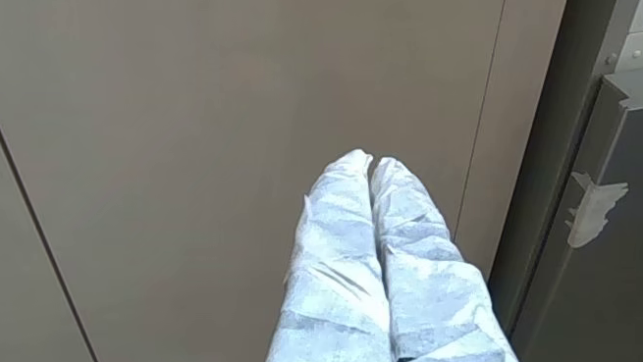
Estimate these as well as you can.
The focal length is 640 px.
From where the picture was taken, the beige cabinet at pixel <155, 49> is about 20.4 inches away.
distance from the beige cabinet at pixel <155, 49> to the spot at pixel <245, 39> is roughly 2.9 inches
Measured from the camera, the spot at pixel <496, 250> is 32.7 inches away.
